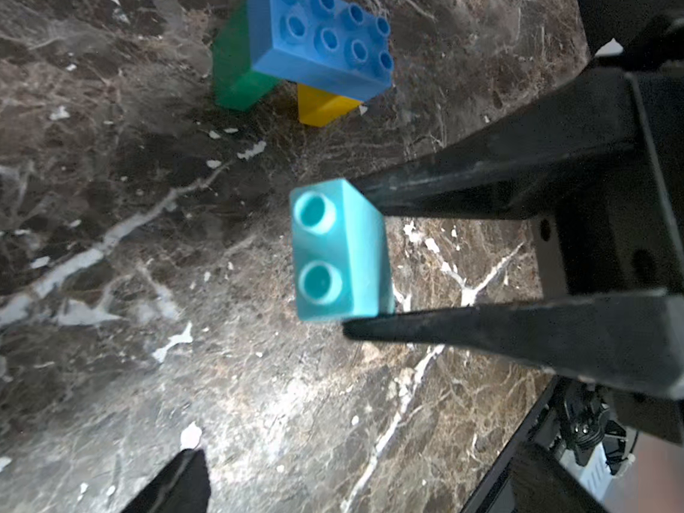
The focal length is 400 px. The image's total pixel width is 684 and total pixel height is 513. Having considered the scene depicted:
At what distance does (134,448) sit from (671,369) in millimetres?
175

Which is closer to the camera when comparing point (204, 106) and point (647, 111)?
point (647, 111)

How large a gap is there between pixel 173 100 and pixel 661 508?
700mm

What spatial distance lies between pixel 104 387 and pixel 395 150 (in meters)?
0.203

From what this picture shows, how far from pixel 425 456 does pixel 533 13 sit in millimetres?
440

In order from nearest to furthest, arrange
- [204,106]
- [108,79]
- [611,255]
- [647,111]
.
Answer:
[647,111]
[611,255]
[108,79]
[204,106]

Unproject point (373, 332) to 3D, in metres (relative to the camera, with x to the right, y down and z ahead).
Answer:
(0.008, 0.019, 0.109)

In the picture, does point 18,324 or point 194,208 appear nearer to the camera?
point 18,324

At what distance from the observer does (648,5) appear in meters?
0.521

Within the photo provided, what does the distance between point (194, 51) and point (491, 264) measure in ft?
0.845

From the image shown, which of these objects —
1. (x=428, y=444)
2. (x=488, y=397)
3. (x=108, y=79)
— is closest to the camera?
(x=108, y=79)

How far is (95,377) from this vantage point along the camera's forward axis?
156 millimetres

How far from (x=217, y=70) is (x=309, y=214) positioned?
0.129 m

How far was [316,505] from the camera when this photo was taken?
21.0 cm

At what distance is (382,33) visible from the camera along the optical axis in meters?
0.180

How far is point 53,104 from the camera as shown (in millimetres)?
154

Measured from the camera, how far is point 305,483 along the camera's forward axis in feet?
0.680

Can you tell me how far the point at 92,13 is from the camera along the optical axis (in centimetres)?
16.4

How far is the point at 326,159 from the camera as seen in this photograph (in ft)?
0.765

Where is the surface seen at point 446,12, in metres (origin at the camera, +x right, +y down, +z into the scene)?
(0.087, -0.192, 0.325)

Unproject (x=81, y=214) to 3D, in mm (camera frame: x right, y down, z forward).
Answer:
(-99, -16, 157)

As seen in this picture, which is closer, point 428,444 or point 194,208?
point 194,208

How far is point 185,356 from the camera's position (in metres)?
0.177
